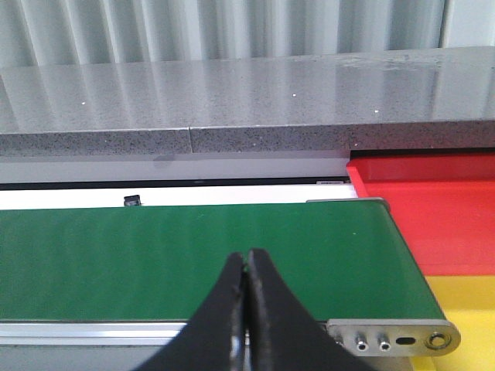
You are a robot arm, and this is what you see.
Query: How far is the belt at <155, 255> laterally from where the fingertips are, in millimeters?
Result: Left: 79 mm
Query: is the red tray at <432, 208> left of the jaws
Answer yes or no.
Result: No
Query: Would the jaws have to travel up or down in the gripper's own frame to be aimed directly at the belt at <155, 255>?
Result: Down
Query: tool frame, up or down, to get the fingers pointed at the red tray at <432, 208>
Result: Down
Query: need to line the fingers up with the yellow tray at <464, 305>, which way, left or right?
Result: Right
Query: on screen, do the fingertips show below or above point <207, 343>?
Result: Above
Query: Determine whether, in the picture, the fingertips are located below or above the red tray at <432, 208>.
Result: Below
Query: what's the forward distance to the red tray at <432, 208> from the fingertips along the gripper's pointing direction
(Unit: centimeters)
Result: 33.4 cm
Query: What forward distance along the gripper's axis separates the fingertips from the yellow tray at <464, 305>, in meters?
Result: 0.172 m
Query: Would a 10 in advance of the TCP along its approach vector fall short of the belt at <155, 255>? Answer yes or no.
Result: No
